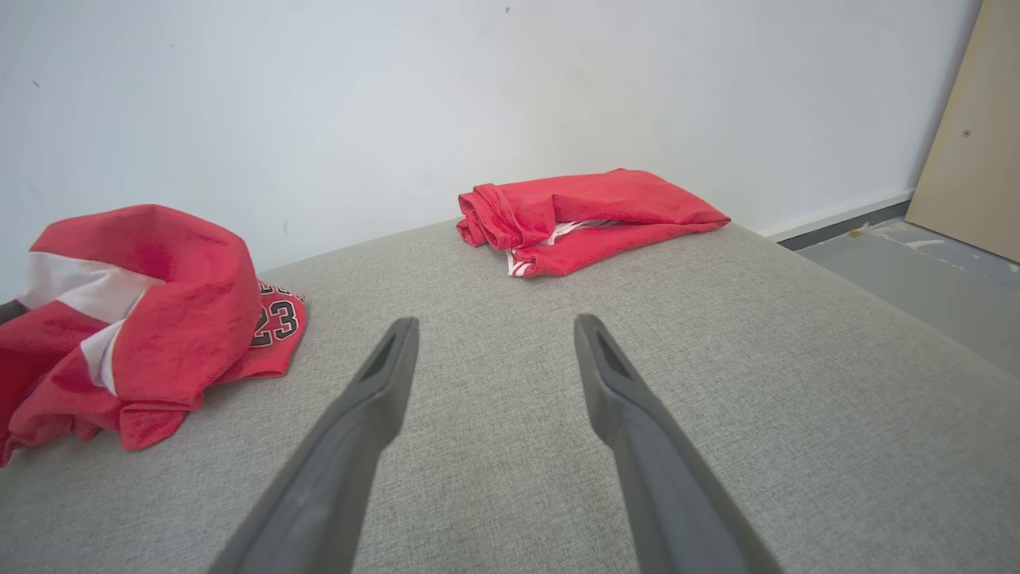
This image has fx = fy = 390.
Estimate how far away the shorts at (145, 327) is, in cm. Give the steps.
Physical size ~ 13.9 cm
Edge pixels: (130, 206), (159, 441)
Size in pixels = sqrt((159 - 130)**2 + (441 - 206)**2) = 237 px
Distance from the camera = focal length * physical size / size in pixels = 390 * 13.9 / 237 = 22.9 cm
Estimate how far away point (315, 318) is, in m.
0.307
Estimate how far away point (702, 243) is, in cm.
32.5
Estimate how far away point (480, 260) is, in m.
0.346
